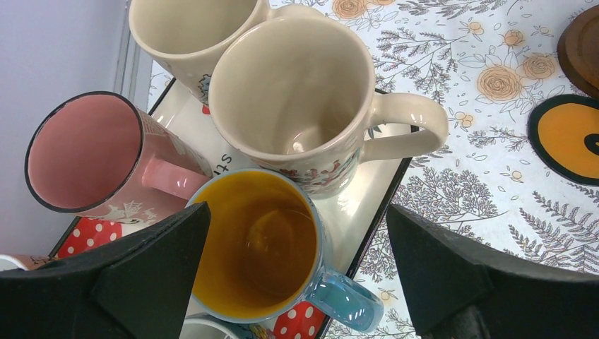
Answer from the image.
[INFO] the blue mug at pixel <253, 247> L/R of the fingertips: left
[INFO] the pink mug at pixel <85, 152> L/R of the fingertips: left
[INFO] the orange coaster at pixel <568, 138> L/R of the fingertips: right
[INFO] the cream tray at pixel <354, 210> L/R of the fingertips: right
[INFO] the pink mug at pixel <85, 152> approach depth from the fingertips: 0.076 metres
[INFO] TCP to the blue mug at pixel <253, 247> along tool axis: 0.041 metres
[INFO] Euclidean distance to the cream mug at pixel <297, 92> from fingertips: 0.121 metres
